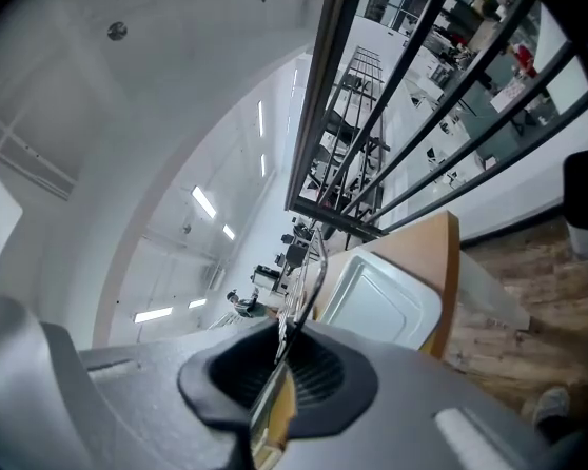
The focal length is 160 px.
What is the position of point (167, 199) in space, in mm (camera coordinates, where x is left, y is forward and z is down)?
(2509, 2585, -729)

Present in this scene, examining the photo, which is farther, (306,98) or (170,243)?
(170,243)

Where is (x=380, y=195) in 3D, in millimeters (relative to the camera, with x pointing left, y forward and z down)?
(-919, 1561, -419)

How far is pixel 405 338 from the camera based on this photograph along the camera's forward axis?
12.7cm

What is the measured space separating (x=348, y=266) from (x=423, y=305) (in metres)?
0.181

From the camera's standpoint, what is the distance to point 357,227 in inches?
44.14

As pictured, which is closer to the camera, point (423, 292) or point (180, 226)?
point (423, 292)

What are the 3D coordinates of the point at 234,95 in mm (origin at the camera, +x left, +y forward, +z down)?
(760, 1650, -1881)

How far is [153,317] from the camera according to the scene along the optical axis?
2354mm

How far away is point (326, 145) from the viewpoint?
2452 millimetres

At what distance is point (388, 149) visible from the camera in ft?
5.585

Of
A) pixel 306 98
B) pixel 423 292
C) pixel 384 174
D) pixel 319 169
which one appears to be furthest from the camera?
pixel 319 169

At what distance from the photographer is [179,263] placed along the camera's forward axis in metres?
3.542

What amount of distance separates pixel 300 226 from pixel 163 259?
129.73 inches

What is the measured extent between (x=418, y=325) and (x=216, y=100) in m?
2.366

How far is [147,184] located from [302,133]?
141.1 centimetres

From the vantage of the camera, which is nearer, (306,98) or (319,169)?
(306,98)

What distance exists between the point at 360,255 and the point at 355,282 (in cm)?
5.4

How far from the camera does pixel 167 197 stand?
2.565m

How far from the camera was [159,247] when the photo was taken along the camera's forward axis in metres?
2.740

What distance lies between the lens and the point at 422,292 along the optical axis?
0.411 ft

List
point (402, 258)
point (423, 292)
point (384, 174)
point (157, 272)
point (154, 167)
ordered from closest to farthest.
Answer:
point (423, 292), point (402, 258), point (384, 174), point (154, 167), point (157, 272)

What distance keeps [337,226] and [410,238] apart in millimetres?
1055
